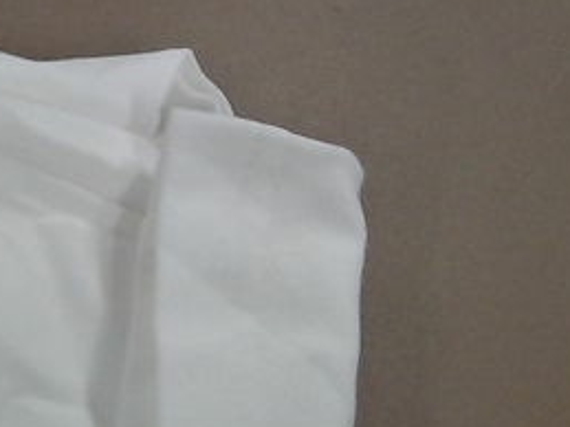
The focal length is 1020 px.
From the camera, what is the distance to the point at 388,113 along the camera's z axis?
269mm

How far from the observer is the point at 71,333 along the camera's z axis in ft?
0.708

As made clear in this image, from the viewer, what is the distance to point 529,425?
0.246 m

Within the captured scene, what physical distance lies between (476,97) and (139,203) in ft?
0.350

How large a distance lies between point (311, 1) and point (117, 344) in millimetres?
112

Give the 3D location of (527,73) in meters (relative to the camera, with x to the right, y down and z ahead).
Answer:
(0.066, -0.039, 0.292)

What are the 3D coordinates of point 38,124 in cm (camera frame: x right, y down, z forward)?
(-5.3, -1.9, 21.3)

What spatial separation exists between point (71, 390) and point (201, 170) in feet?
0.175

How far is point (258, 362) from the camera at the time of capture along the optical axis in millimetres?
203

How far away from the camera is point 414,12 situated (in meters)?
0.287

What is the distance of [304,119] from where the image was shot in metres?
0.260

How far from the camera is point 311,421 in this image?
0.660 feet

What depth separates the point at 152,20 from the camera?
0.254 m

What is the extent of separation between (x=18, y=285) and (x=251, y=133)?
2.35 inches

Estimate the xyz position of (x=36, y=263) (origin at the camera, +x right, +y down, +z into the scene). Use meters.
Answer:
(-0.054, 0.011, 0.218)

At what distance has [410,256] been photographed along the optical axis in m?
0.253

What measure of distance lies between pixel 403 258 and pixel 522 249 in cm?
3.3
